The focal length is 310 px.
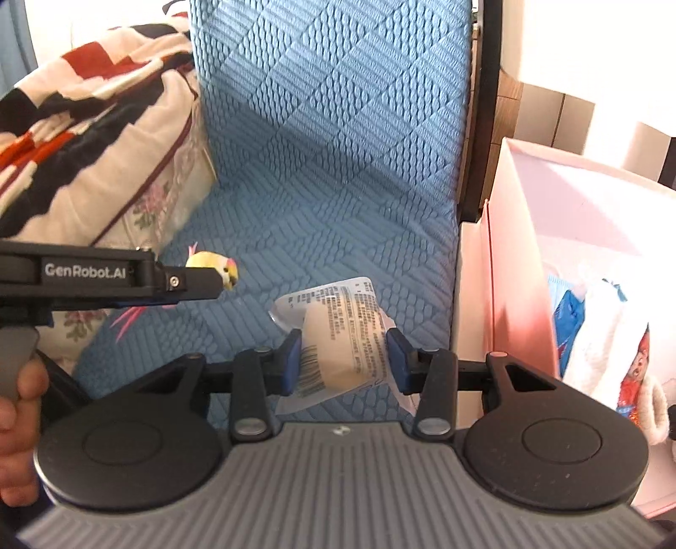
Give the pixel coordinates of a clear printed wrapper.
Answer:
(338, 338)

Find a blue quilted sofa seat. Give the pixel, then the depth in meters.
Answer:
(338, 203), 0.416 meters

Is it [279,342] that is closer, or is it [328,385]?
[328,385]

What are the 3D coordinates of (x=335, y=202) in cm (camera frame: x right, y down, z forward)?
(-0.9, -7.5, 41.6)

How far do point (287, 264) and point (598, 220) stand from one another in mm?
389

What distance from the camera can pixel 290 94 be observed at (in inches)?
14.07

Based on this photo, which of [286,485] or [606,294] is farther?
[606,294]

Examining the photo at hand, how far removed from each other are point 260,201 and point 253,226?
54 mm

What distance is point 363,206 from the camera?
407mm

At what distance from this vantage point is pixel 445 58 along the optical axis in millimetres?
268

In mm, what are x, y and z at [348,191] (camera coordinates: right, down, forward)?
(8, -93, 425)

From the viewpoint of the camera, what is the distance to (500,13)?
0.707ft

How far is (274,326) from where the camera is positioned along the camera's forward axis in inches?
11.34

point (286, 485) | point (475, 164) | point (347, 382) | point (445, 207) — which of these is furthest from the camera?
point (445, 207)

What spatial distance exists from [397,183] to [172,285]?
320 millimetres

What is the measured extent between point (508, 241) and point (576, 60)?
23.6 centimetres

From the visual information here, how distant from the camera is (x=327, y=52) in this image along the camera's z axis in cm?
30.7

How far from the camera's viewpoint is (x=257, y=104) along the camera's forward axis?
380mm

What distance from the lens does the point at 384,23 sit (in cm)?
26.7
